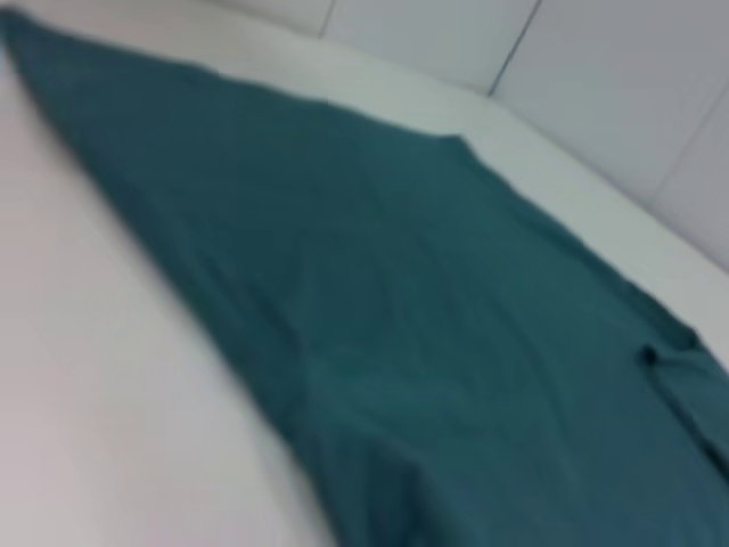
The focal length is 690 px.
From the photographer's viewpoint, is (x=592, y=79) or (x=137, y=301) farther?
(x=592, y=79)

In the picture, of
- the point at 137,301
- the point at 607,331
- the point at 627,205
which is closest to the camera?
the point at 137,301

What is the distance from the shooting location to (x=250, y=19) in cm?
96.4

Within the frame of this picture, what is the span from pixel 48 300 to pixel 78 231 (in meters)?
0.06

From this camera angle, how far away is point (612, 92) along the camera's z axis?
1.10 metres

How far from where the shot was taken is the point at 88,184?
40.7cm

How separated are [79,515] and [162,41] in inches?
22.87

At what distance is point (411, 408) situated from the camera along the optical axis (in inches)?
13.63

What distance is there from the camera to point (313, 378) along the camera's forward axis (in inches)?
12.57

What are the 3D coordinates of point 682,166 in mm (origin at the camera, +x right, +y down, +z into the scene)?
(466, -160, 1004)

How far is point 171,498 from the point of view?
251mm

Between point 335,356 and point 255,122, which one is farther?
point 255,122

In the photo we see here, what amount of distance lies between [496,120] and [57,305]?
37.05 inches

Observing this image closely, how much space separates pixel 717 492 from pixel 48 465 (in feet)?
1.22

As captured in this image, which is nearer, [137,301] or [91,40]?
[137,301]

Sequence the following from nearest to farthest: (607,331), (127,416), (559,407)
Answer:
(127,416) < (559,407) < (607,331)

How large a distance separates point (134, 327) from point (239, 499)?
0.10 m

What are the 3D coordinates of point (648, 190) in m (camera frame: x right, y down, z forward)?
(0.434, -0.130, 1.043)

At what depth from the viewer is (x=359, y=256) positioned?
18.72 inches

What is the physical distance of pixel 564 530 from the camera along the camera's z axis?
1.057ft

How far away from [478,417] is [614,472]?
0.281 ft

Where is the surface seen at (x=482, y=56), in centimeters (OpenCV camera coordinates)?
(22.0, -39.0, 122.6)

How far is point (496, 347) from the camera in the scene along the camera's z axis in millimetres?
449
